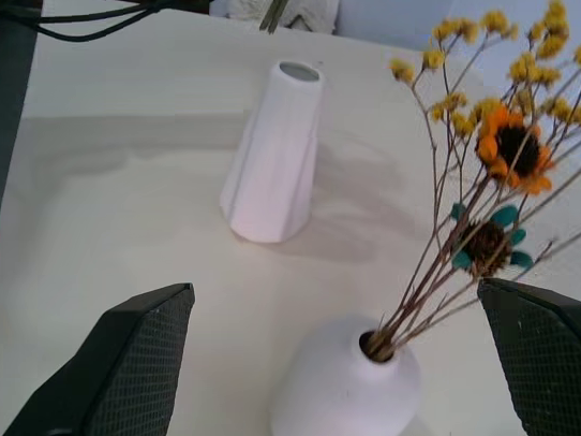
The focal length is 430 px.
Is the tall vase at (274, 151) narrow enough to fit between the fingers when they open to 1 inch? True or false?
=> false
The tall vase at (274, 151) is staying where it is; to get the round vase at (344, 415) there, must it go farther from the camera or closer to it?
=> farther
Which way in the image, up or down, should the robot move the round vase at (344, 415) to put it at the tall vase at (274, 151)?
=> up
